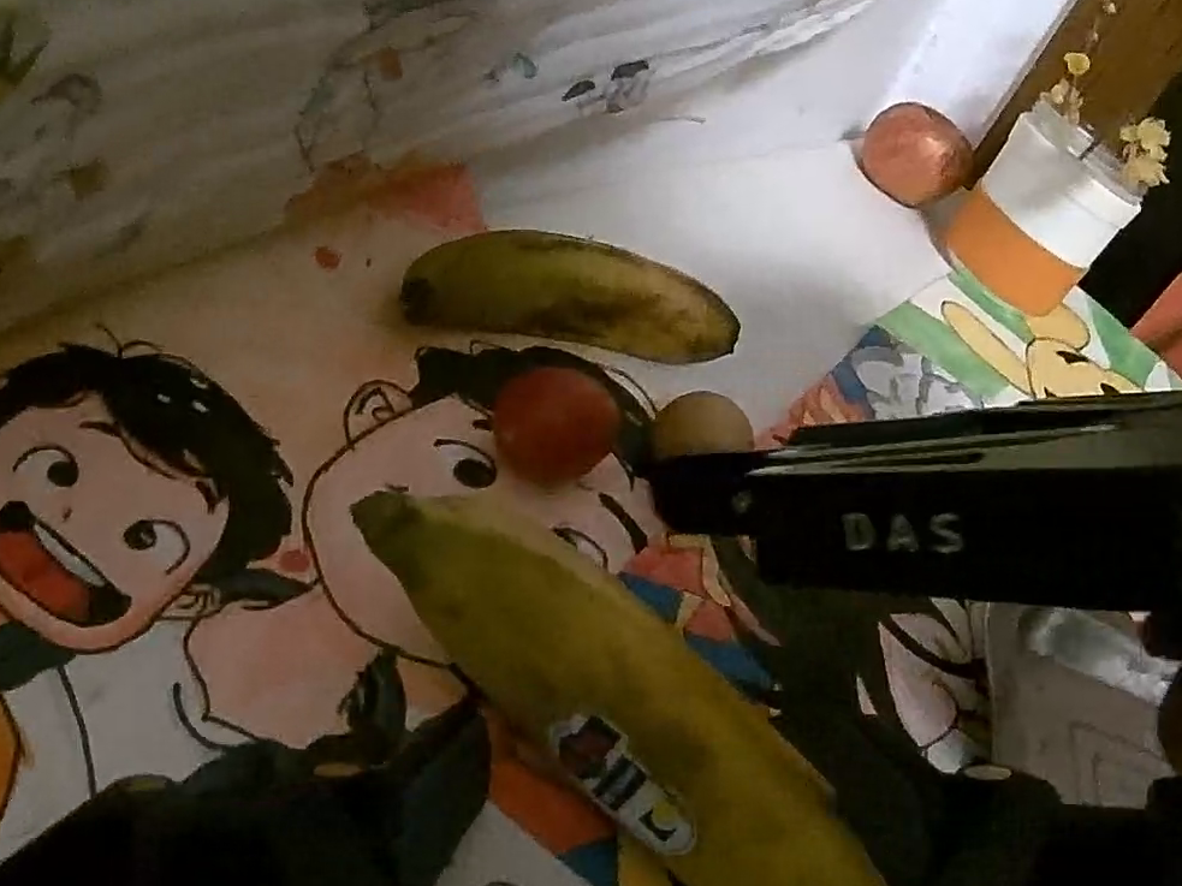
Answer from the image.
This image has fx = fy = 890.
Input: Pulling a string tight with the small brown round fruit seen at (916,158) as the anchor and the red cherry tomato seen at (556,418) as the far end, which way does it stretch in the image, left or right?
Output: left
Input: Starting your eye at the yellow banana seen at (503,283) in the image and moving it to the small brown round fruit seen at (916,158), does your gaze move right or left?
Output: right
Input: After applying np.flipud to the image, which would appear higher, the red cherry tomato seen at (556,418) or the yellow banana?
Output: the red cherry tomato
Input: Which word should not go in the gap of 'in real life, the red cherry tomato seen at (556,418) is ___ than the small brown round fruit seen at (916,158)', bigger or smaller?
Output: bigger
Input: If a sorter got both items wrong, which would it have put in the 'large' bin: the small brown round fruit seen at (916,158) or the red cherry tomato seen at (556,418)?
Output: the red cherry tomato
